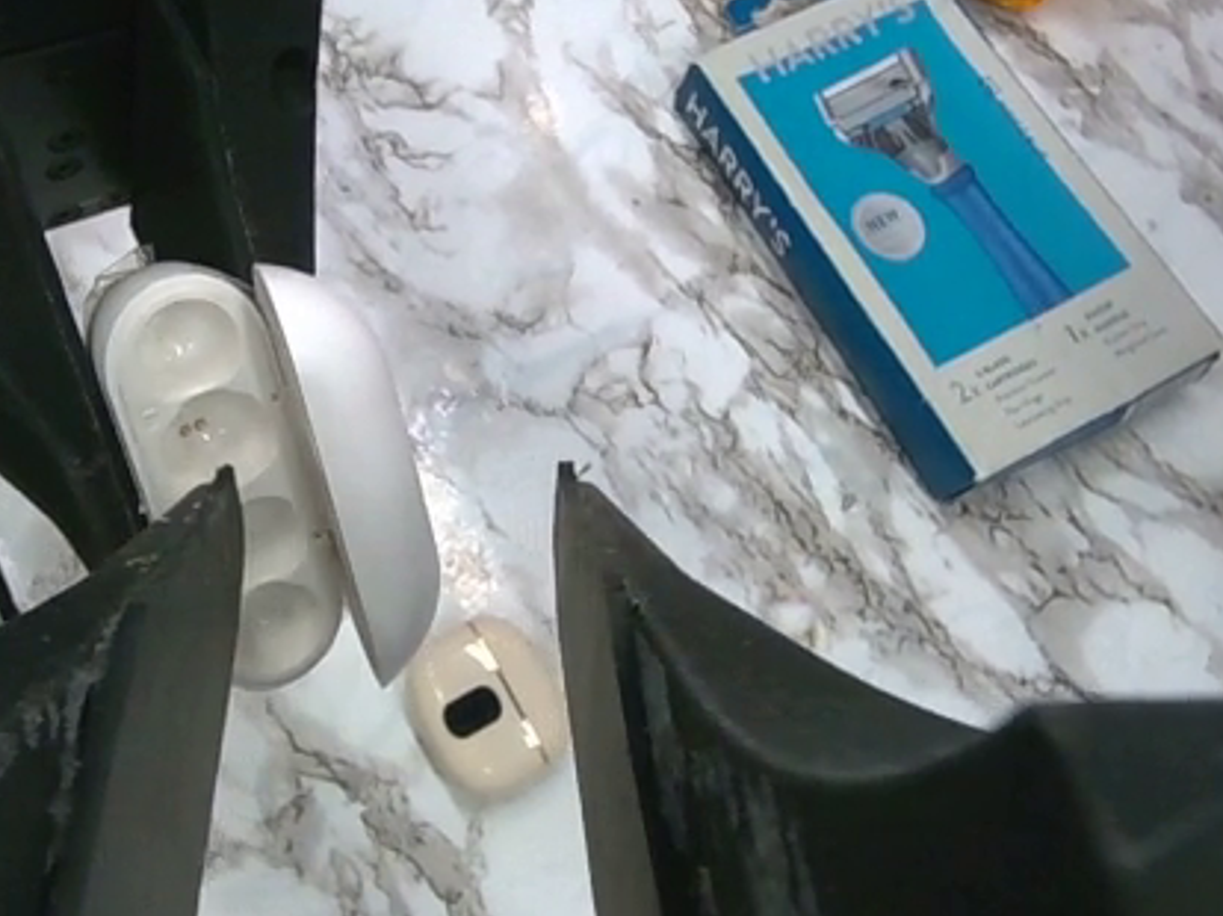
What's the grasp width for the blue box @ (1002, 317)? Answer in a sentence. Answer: A gripper closing on the blue box @ (1002, 317) needs an opening of about 11.8 cm.
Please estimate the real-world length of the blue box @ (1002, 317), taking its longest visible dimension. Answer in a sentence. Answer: Measured along its longest side, the blue box @ (1002, 317) is about 18.9 cm.
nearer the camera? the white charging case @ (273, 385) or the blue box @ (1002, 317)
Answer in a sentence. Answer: Checking the white charging case @ (273, 385) against the blue box @ (1002, 317), the one with less depth is the white charging case.
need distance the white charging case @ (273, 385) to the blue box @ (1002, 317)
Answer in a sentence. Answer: distance from the white charging case @ (273, 385) to the blue box @ (1002, 317) is roughly 33.5 cm
